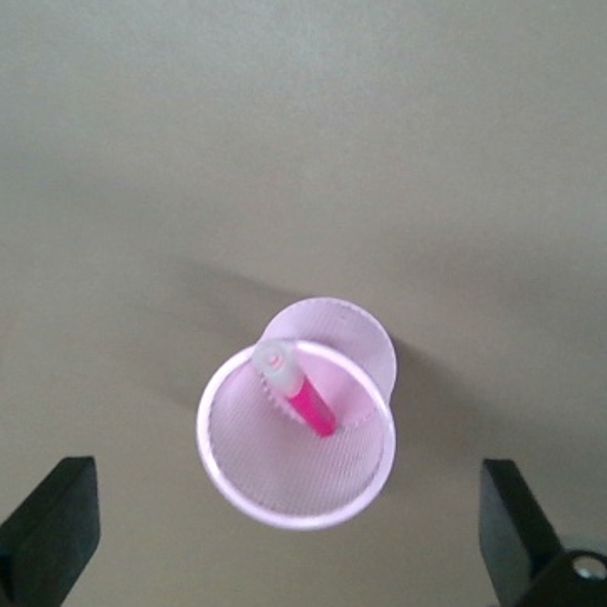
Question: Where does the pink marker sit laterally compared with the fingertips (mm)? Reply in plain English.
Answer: Centering the tool tip on the pink marker calls for a sideways translation of 13 millimetres left.

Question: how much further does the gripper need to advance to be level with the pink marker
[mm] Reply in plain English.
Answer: Depth-wise, along the approach, the pink marker lies in front of the fingers by 112 millimetres.

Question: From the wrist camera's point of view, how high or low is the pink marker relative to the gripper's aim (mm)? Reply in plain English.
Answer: In the gripper frame, the pink marker's up/down displacement from the approach line is 9 millimetres up.

